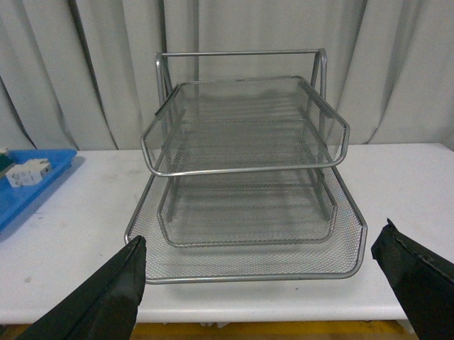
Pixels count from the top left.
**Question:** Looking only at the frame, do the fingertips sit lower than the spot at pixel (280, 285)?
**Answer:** no

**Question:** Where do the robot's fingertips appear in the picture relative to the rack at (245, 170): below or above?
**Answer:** below

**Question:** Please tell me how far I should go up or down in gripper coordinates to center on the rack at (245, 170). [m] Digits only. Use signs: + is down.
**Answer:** 0.095

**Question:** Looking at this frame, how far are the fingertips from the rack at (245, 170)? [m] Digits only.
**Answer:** 0.237

